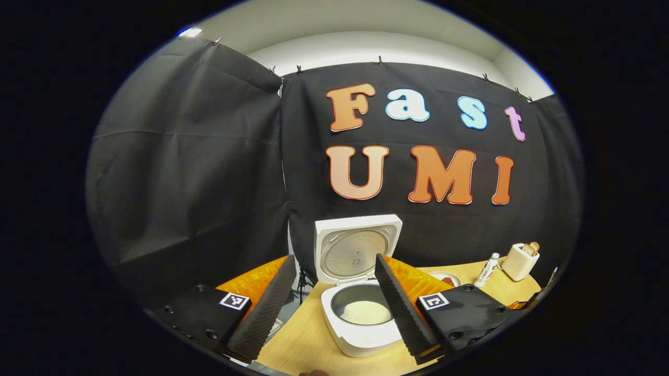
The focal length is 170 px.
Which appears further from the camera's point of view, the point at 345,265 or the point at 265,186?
the point at 265,186

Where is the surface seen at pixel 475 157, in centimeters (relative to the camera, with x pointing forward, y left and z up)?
(62.7, -73.1, 18.1)

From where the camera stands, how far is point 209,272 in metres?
0.42

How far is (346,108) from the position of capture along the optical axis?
83.8 centimetres

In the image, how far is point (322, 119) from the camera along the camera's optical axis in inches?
35.05

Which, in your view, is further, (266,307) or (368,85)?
(368,85)

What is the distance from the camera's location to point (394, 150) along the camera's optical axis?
2.551ft

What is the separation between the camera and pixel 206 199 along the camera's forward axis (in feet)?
1.55

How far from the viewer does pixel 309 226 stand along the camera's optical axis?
954 mm

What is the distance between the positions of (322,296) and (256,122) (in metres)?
0.91

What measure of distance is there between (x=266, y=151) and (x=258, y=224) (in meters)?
0.43

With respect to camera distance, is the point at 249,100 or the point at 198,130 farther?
the point at 249,100

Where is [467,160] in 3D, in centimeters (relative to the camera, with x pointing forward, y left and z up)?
(64.6, -67.9, 16.3)

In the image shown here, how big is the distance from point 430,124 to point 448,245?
735 millimetres

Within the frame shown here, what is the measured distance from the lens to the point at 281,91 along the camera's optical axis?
3.034 ft

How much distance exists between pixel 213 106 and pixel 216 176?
348 mm

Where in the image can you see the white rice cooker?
[360, 335]

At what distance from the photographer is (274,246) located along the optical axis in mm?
799
